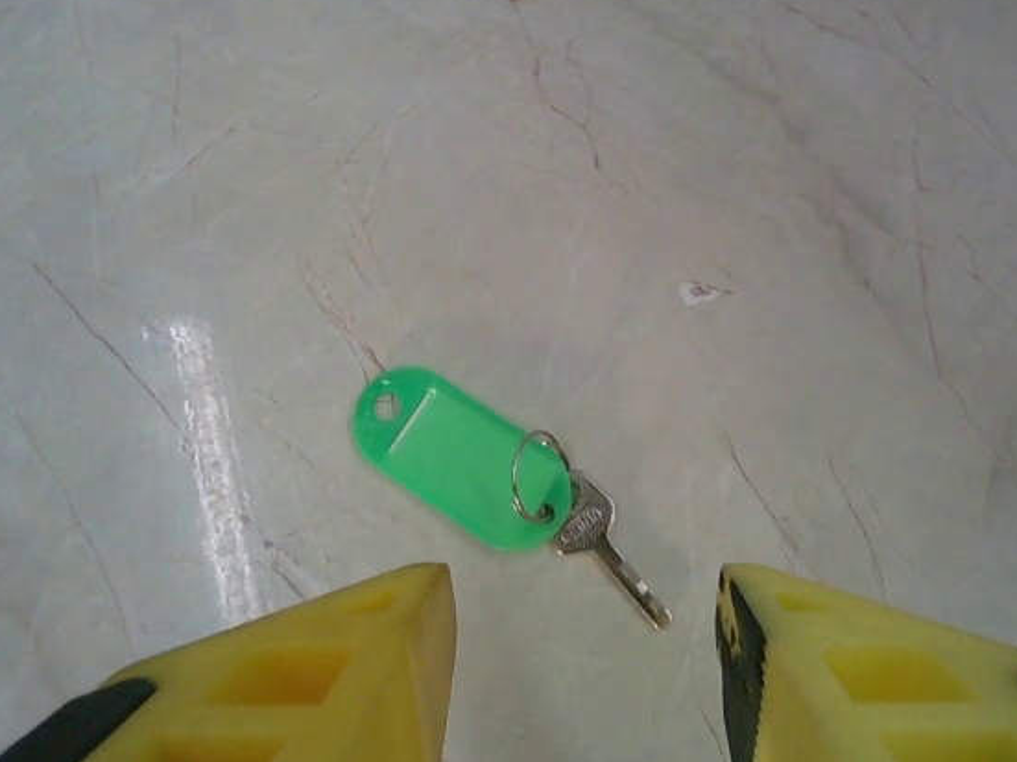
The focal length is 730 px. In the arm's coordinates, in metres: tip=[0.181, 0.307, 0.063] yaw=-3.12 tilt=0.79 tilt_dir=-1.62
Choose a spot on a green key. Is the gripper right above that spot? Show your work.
Green key: at (477, 460)
Going straight down, the gripper lands at: (568, 593)
Gap right in the image ≈ -0.017 m
Gap up in the image ≈ 0.024 m
Image right, in the arm's axes = (cos(yaw), sin(yaw)) = (cos(-3.12), sin(-3.12)) = (-1.000, -0.022)
Image up, in the arm's axes = (-sin(yaw), cos(yaw)) = (0.022, -1.000)
Move = gap right × image right + gap up × image up = -0.017 × (-1.000, -0.022) + 0.024 × (0.022, -1.000) = (0.018, -0.024) m
New position = tip + move = (0.181, 0.307) + (0.018, -0.024) = (0.199, 0.283) m
Length of the move = √(0.018² + (-0.024)²) = 0.030 m
Lined up (within 0.02 m)? 0.030 ≥ 0.02, so no
